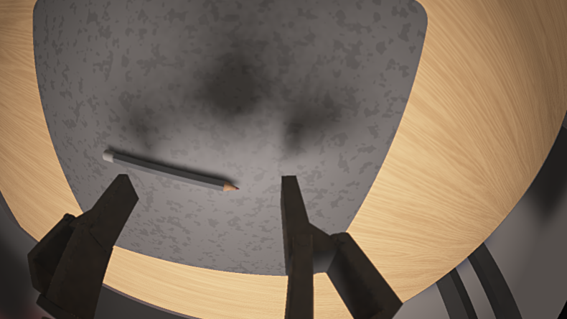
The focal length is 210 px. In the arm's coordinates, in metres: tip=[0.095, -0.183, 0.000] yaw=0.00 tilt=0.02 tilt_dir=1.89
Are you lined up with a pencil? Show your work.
Pencil: pixel (168, 172)
Spot straight below the gripper: (210, 159)
Gap right in the picture: about -0.030 m
Gap up in the picture: about -0.005 m
Picture right, in the arm's axes = (cos(yaw), sin(yaw)) = (cos(0.00), sin(0.00)) = (1.000, 0.000)
Picture up, in the arm's axes = (-sin(yaw), cos(yaw)) = (0.000, 1.000)
Move = gap right * picture right + gap up * picture up = -0.030 * (1.000, 0.000) + (-0.005) * (0.000, 1.000) = (-0.030, -0.005) m
New position = tip + move = (0.095, -0.183) + (-0.030, -0.005) = (0.065, -0.188) m
Length of the move = sqrt((-0.030)^2 + (-0.005)^2) = 0.030 m
Lined up (within 0.02 m)? 0.030 >= 0.02, so no
